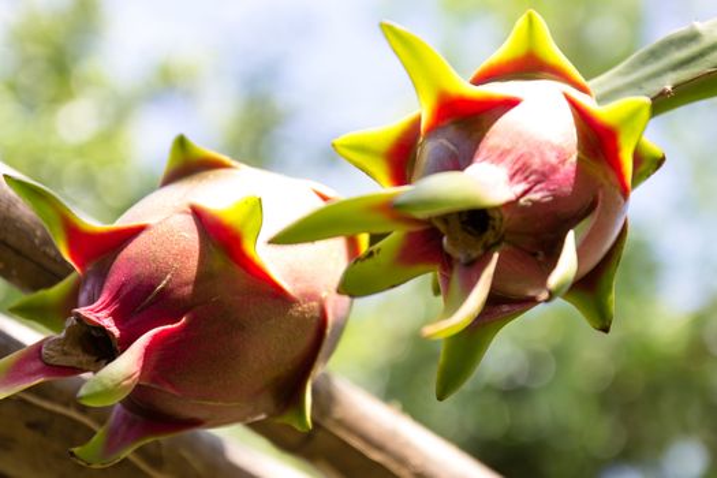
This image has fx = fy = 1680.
Input: Between the spot at pixel x=657, y=88 and the dragon fruit located at x=493, y=191, which is at greater depth?
Output: The spot at pixel x=657, y=88.
Input: Say the depth of the spot at pixel x=219, y=260. No need to be exact. Write numbers in words.
Output: Six hundred ten millimetres.
Input: how far is it the spot at pixel x=657, y=88 to the dragon fruit located at x=493, y=191
No need to be exact. Write numbers in words.
Output: One hundred fifty-five millimetres.
Input: Tell me how far into the scene the spot at pixel x=419, y=51 sits, measured from the camera. No need to be exact. Write numbers in words.
Output: Five hundred eighty millimetres.
Input: Roughly how far is the spot at pixel x=414, y=146 from the spot at pixel x=419, y=51 in the actual scene? No need to be exact. Write numbers in words.
Output: Forty-three millimetres.
